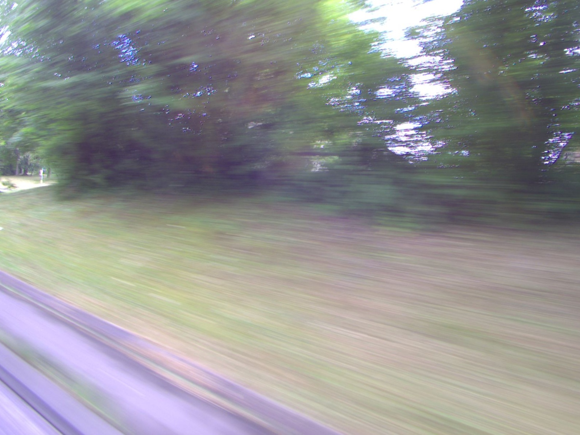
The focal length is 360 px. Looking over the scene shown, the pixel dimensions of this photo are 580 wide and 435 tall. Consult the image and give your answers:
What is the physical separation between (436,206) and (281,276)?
274 centimetres

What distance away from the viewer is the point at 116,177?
11551mm

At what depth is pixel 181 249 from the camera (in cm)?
627

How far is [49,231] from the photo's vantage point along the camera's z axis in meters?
8.40

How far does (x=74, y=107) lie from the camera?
33.1 feet

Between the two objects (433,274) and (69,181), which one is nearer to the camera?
(433,274)

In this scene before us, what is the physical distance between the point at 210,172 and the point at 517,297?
757 cm

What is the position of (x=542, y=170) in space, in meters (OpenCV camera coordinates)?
(4.00, -0.71, 5.47)

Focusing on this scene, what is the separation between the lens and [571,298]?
3532mm

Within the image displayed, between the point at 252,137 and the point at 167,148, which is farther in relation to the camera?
the point at 167,148

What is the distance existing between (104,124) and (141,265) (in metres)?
6.93

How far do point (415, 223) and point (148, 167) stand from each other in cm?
913

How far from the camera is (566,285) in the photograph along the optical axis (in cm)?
370

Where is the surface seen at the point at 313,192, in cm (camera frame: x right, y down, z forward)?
(49, -49, 721)

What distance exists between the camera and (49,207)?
421 inches

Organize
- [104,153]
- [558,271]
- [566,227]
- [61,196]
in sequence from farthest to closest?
1. [104,153]
2. [61,196]
3. [566,227]
4. [558,271]

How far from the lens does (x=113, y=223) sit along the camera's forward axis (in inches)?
326

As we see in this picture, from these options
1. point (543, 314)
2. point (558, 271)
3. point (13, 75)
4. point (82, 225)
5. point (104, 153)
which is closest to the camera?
point (543, 314)

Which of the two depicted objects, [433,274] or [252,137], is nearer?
[433,274]

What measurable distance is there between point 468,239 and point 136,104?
5.79 meters

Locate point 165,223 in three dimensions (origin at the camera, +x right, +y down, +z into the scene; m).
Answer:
(-2.60, 0.12, 7.70)

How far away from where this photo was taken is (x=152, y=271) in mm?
5531

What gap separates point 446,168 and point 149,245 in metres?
5.35
